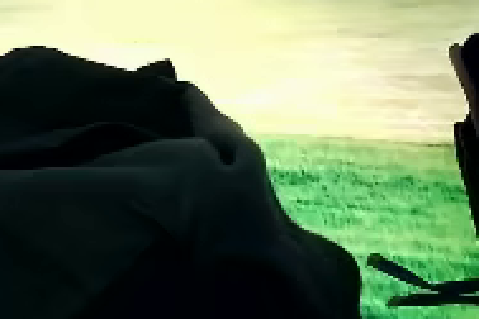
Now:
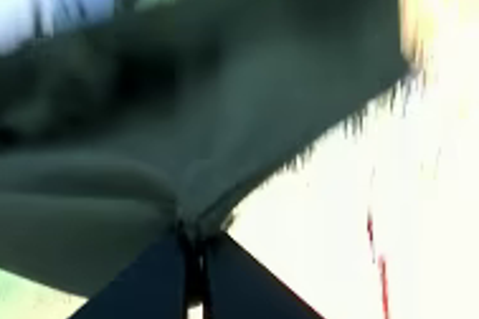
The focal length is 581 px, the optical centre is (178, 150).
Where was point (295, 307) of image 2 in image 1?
on the gripper
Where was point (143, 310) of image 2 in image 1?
on the gripper
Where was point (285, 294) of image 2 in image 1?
on the gripper
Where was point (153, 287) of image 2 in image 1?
on the gripper
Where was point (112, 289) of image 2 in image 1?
on the gripper
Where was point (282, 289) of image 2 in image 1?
on the gripper
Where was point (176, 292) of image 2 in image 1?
on the gripper
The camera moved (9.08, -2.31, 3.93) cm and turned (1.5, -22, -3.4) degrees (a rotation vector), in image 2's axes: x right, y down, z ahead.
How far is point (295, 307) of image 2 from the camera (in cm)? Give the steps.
In image 1: it moves with the camera, so can't triangulate
Estimated depth ~ 11.1 cm
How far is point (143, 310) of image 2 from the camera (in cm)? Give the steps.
In image 1: it moves with the camera, so can't triangulate
Estimated depth ~ 11.0 cm
